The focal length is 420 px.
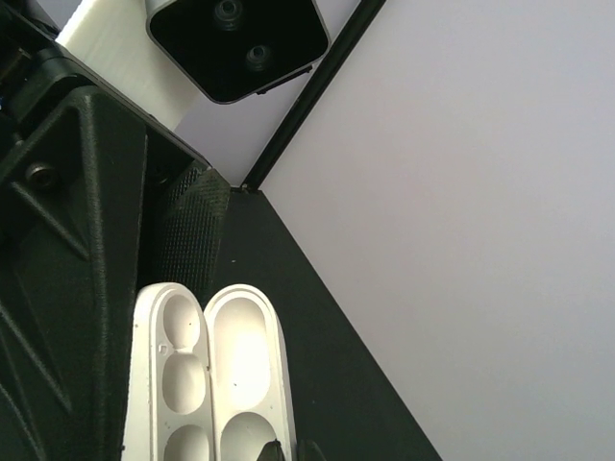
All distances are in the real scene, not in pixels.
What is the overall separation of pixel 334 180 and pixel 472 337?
0.380 metres

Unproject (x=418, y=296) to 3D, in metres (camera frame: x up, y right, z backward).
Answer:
(-0.113, 0.189, -0.726)

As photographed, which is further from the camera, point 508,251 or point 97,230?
point 508,251

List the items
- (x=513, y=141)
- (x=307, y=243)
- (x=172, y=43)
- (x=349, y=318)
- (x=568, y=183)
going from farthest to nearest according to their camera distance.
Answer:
1. (x=307, y=243)
2. (x=349, y=318)
3. (x=513, y=141)
4. (x=568, y=183)
5. (x=172, y=43)

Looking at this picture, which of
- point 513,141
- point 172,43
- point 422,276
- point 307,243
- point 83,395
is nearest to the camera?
point 83,395

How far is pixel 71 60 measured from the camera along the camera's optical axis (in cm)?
9.9

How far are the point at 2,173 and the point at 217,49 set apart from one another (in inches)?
2.43

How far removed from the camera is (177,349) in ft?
0.323

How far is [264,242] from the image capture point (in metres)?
0.824

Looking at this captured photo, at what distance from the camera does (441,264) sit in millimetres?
700

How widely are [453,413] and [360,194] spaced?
1.334 ft

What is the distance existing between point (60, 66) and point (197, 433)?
0.302 feet

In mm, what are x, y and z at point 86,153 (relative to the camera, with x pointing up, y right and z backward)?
(18, -50, -91)

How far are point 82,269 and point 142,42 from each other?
6.9 centimetres

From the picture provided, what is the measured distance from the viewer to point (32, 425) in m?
0.085

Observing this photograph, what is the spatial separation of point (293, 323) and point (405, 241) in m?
0.242

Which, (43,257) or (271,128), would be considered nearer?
(43,257)

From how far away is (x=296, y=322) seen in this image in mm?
711

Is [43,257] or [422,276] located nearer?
[43,257]

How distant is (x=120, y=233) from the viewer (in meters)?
0.094

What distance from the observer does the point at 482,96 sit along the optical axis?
66.1 cm

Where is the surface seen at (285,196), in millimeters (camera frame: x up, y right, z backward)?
(76, -49, -931)

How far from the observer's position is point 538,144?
0.611 meters
